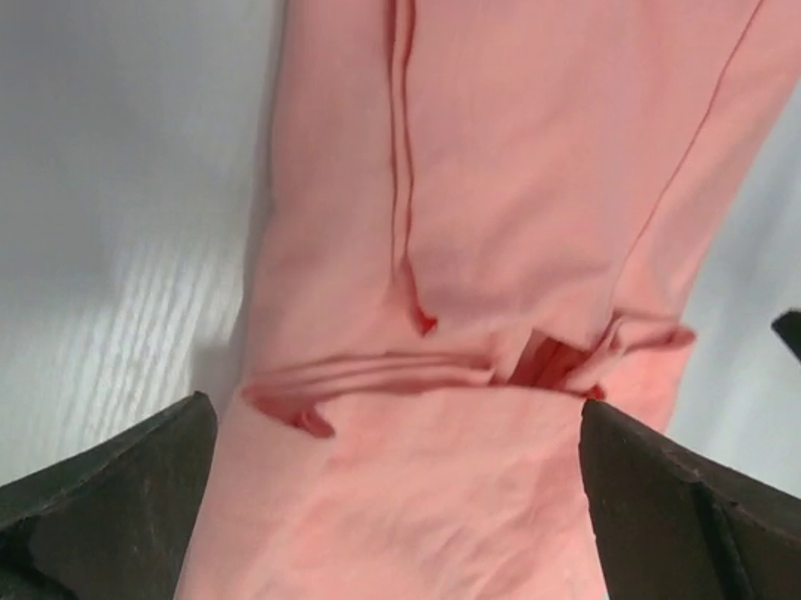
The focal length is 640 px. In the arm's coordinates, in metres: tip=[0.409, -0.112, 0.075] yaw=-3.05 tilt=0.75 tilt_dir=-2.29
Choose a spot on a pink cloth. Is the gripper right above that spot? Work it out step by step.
Pink cloth: pixel (525, 116)
Going straight down, the gripper lands at: (273, 321)
Offset right in the picture ≈ 0.095 m
Offset up in the picture ≈ 0.059 m
Picture right, in the arm's axes = (cos(yaw), sin(yaw)) = (cos(-3.05), sin(-3.05)) = (-0.996, -0.091)
Picture up, in the arm's axes = (-sin(yaw), cos(yaw)) = (0.091, -0.996)
Move = offset right * picture right + offset up * picture up = 0.095 * (-0.996, -0.091) + 0.059 * (0.091, -0.996) = (-0.089, -0.067) m
New position = tip + move = (0.409, -0.112) + (-0.089, -0.067) = (0.320, -0.179) m
Length of the move = sqrt((-0.089)^2 + (-0.067)^2) = 0.111 m
Lined up (within 0.02 m)? 0.111 >= 0.02, so no
